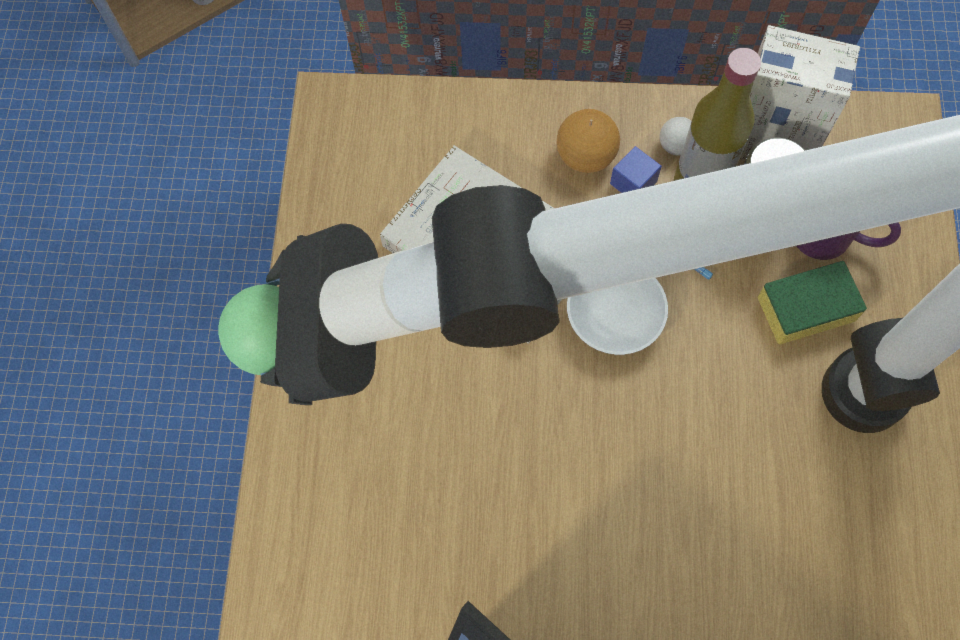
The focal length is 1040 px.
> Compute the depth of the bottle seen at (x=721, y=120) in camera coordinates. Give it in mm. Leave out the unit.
1010
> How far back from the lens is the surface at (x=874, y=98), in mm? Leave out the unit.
1203
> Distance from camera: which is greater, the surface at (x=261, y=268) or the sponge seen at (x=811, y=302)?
surface at (x=261, y=268)
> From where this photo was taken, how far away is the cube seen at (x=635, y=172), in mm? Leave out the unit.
1132
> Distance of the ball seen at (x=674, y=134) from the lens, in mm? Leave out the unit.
1146
